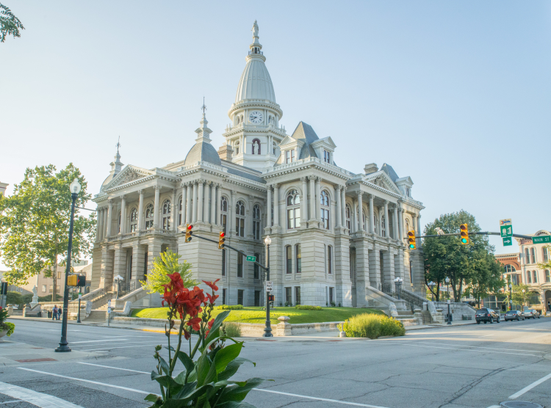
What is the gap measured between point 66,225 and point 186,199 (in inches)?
784

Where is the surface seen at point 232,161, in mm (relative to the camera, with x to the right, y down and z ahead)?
(-6642, -6642, 71625)

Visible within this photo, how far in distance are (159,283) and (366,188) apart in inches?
1088

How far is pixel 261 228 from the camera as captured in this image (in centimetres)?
5678

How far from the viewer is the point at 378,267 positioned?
55.6 m

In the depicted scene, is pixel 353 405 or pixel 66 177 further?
pixel 66 177

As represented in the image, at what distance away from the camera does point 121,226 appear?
184 ft

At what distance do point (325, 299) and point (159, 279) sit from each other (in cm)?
1667

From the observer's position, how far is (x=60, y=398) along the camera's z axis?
9047 mm

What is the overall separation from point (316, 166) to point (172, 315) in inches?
1784

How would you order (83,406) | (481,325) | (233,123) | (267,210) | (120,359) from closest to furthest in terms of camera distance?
(83,406) → (120,359) → (481,325) → (267,210) → (233,123)

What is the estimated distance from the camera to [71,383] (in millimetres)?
10711

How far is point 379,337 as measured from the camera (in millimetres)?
26719

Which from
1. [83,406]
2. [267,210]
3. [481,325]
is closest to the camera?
[83,406]

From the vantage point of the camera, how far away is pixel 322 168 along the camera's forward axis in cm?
4962

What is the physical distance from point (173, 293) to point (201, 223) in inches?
1741

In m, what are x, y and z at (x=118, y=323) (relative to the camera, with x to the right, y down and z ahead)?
(-13.98, 10.64, 41.31)

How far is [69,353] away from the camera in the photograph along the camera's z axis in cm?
1714

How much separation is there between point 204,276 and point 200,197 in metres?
8.33

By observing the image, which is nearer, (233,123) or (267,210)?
(267,210)

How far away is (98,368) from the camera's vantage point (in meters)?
13.4

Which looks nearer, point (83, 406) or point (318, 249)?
point (83, 406)

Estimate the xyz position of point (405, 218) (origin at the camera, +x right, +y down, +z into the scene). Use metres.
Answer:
(19.03, 2.09, 67.62)
